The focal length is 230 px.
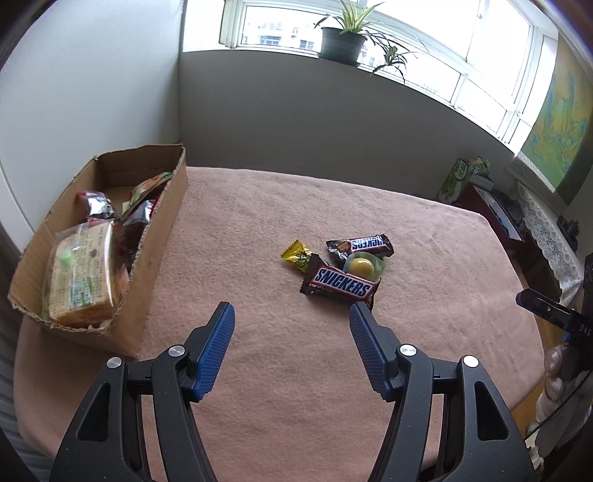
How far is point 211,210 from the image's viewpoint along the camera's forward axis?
0.28 meters

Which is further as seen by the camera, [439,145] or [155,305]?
[439,145]

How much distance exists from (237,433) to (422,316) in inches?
8.77

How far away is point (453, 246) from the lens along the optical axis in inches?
12.59

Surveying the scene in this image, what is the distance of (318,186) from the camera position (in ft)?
1.14

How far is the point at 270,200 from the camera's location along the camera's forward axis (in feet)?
1.01

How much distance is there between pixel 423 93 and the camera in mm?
566

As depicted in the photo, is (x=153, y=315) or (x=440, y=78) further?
(x=440, y=78)

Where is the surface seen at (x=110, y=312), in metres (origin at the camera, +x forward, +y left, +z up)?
(0.143, 0.156, -0.056)

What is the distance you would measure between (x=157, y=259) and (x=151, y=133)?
0.48 m

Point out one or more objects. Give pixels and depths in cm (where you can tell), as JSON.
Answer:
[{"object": "cardboard box", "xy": [159, 237], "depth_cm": 20.4}, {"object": "yellow-wrapped candy", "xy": [297, 256], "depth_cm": 24.4}, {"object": "clear green wrapper", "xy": [365, 267]}, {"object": "pink-covered table", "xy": [426, 334], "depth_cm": 20.8}]

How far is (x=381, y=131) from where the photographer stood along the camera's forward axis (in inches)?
27.25

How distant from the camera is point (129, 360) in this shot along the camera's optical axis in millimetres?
142

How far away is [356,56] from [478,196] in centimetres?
68.0

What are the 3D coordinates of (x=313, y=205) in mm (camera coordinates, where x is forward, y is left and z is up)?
(316, -30, 57)

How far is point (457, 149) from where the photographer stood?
0.72 metres

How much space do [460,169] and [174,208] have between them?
1030mm

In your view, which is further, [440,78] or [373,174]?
[440,78]
